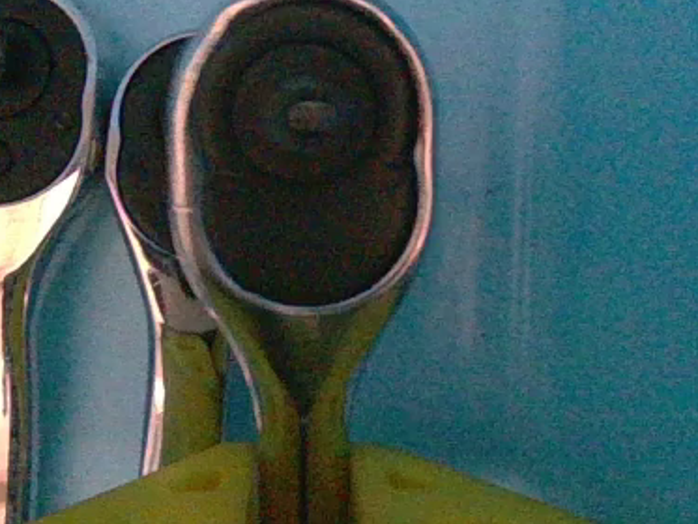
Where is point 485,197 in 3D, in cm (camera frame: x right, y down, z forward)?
(2.0, -1.0, 11.1)

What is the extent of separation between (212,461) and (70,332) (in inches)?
1.54

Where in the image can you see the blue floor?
[663,128]

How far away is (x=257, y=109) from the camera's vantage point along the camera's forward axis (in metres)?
0.076

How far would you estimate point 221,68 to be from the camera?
7.6 cm

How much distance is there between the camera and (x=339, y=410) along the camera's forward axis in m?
0.083

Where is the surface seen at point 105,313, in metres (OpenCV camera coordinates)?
(-0.037, 0.008, 0.110)

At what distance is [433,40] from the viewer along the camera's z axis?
109 millimetres

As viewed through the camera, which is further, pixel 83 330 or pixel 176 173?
pixel 83 330

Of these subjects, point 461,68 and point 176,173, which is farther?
point 461,68

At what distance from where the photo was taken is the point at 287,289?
7.8 centimetres

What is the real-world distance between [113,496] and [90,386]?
0.039m

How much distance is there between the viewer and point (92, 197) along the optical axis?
4.18 inches

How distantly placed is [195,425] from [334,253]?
37 mm

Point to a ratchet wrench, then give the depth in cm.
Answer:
[300,146], 7.6 cm

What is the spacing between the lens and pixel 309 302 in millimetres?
78

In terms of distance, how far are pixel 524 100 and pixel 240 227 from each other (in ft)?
0.177

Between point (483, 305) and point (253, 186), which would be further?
point (483, 305)

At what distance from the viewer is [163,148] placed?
0.303 ft
